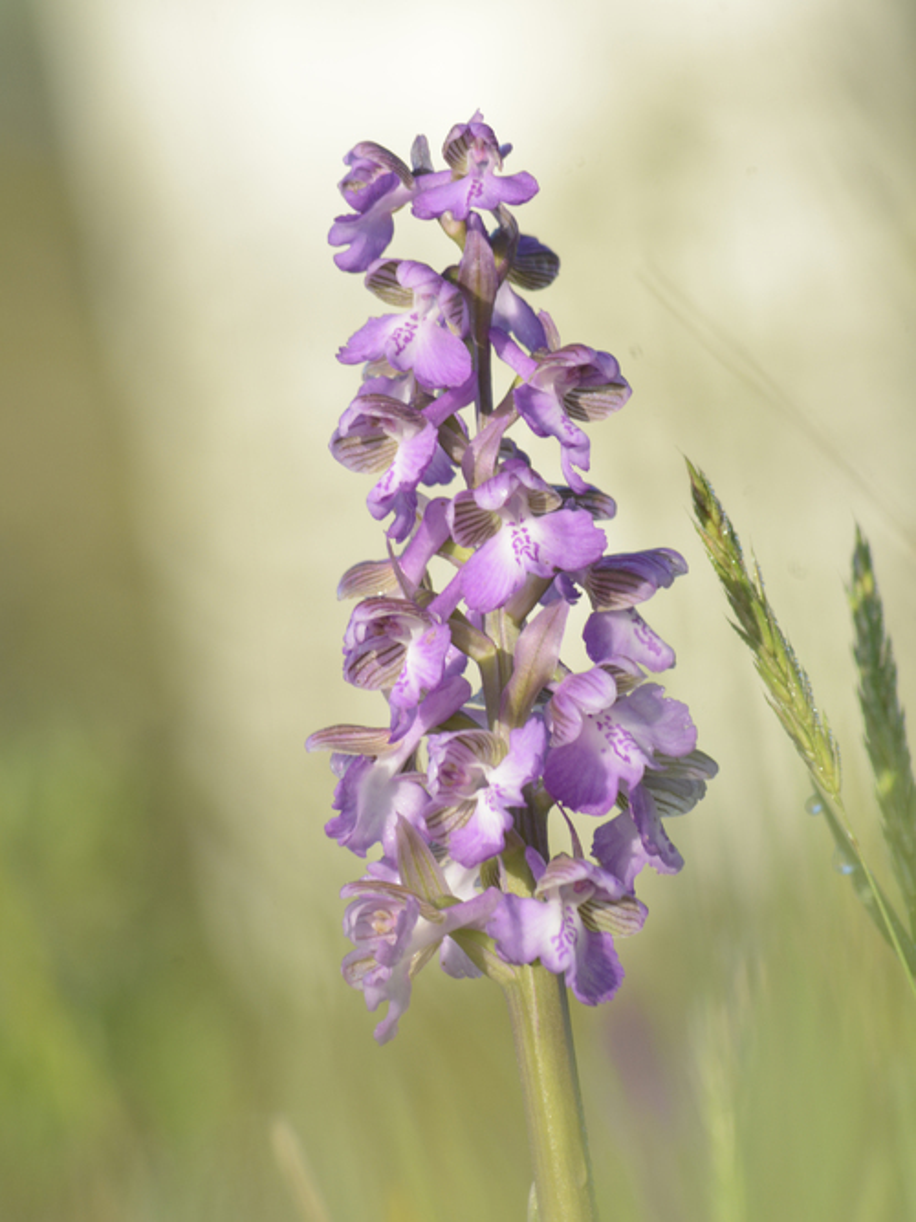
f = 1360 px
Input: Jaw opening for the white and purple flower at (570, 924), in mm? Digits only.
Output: 14
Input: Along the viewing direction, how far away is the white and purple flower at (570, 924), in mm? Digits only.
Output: 139
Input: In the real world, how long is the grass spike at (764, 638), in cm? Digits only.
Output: 3.5
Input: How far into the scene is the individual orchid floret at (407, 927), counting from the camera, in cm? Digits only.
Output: 13.9
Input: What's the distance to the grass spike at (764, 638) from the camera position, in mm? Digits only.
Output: 130
